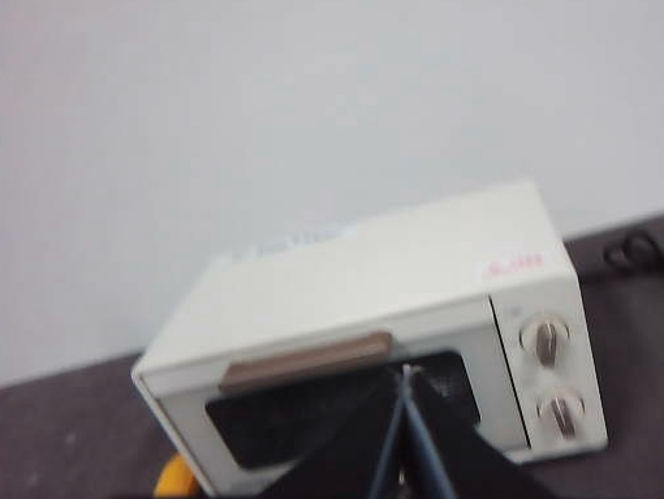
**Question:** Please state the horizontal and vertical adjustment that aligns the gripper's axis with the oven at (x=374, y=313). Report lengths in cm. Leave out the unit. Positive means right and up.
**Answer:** (-2.5, -11.9)

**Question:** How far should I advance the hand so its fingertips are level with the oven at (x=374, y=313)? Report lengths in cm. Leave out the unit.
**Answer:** 28.7

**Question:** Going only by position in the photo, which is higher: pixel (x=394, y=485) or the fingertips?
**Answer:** the fingertips

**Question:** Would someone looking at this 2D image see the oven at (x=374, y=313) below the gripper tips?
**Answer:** no

